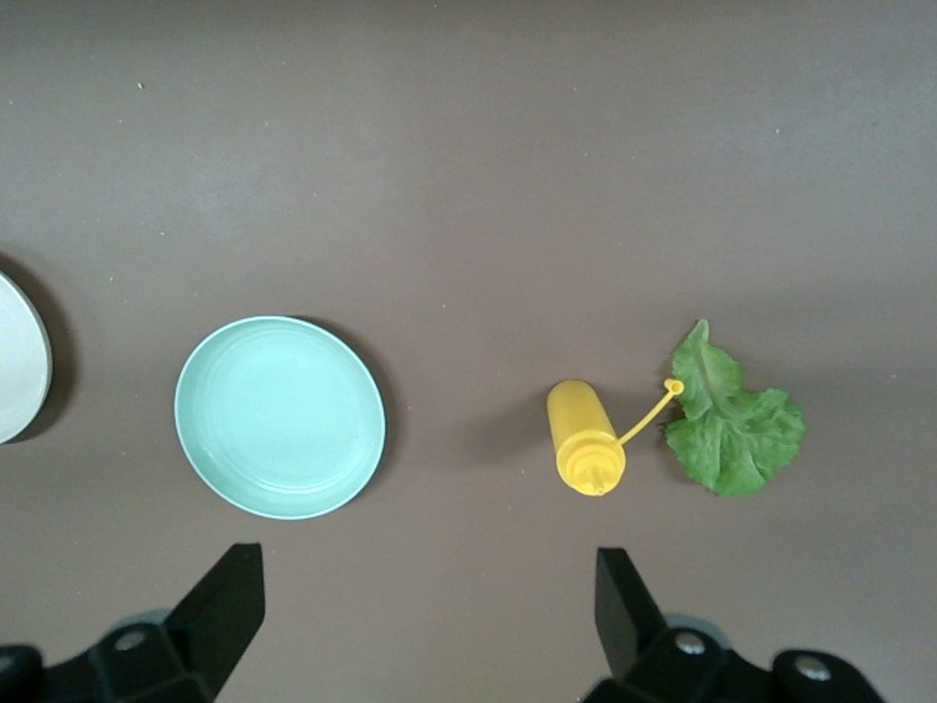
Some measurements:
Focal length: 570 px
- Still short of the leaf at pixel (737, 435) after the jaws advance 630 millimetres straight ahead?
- no
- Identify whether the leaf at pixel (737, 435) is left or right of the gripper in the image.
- It's right for the leaf at pixel (737, 435).
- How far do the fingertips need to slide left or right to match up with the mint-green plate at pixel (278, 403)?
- Approximately 169 millimetres to the left.
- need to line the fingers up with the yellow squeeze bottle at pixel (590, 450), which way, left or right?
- Easy: right.
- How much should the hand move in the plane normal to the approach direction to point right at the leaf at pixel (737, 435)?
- Aligning the claw with the leaf at pixel (737, 435) in the end effector's frame takes 257 millimetres to the right and 56 millimetres down.
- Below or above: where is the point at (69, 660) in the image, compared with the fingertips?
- The point at (69, 660) appears below the fingertips in the image.
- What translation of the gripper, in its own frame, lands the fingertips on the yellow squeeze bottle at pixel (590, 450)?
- It's 93 millimetres to the right, 31 millimetres down and 217 millimetres forward.
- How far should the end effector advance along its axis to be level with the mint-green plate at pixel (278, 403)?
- That'd be 375 millimetres.
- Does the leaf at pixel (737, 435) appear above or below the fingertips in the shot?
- In the shot, the leaf at pixel (737, 435) is above the fingertips.
